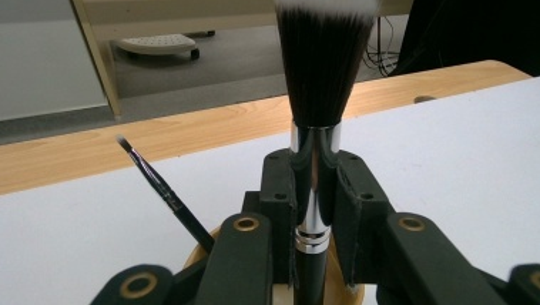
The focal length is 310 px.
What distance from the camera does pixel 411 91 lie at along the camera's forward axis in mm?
449

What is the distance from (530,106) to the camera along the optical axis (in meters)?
0.400

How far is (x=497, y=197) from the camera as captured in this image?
0.899ft

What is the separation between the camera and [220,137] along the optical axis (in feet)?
1.143

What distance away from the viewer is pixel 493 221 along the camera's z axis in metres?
0.253

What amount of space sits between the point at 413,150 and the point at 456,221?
0.090 m

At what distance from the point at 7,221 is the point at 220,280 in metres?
0.259

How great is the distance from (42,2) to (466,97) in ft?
3.982

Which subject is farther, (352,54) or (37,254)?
(37,254)

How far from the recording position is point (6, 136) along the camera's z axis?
3.853ft

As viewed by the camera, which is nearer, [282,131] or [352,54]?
[352,54]

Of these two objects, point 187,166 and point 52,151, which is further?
point 52,151

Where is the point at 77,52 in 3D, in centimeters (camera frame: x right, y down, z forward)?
(-68.1, -35.6, 111.8)

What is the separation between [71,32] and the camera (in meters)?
1.077

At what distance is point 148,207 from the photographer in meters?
0.248

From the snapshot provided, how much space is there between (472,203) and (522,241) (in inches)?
1.77

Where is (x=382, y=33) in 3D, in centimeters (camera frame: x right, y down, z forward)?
(66.7, -70.4, 181.9)
